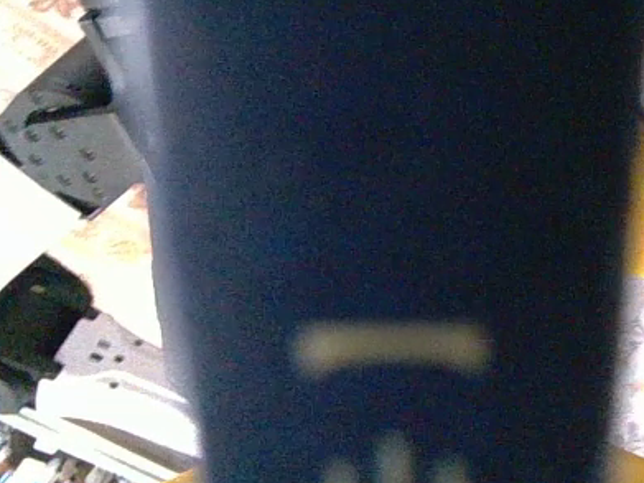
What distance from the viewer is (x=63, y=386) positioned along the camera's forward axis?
45.4 centimetres

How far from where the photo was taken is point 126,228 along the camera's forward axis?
716 millimetres

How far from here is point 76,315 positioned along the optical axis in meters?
0.475

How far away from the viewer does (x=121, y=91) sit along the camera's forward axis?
0.253 metres

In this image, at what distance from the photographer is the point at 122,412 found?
1.550ft

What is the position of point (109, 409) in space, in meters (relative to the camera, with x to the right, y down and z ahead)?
(-0.142, 0.113, 0.470)

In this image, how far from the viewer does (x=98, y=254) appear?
0.722 meters

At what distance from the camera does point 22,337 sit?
0.450m

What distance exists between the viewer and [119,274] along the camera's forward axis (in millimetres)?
730

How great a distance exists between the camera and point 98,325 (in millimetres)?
478
